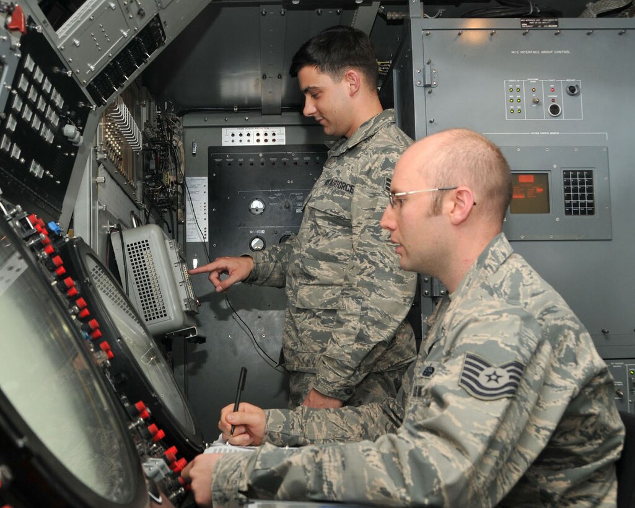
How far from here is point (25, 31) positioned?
5.54 ft

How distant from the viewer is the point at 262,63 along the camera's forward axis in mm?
3451

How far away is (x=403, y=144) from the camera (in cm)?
259

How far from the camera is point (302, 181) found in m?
3.98

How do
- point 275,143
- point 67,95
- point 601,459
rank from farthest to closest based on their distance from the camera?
point 275,143 > point 67,95 > point 601,459

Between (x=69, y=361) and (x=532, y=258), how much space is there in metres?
2.06

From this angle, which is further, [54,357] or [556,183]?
[556,183]

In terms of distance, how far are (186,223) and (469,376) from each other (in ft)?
9.93

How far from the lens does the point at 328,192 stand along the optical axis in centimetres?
265

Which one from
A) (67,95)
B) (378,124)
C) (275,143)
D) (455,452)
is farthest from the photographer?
(275,143)

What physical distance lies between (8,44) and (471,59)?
75.7 inches

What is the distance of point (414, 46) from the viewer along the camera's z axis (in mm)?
2816

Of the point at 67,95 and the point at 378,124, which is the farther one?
the point at 378,124

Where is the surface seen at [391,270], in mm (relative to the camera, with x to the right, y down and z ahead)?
(266, 59, 2334)

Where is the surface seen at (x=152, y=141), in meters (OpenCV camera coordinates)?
(-0.92, -0.63, 3.61)

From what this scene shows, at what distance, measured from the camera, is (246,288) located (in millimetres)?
3947

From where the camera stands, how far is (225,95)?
3873mm

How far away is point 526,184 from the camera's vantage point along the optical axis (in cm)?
280

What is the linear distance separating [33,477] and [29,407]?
0.29 meters

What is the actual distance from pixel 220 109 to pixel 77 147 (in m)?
1.95

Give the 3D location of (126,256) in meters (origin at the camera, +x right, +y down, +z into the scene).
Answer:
(-0.76, 0.01, 2.57)

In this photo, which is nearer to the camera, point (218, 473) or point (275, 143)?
point (218, 473)

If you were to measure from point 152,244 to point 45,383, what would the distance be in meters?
1.42
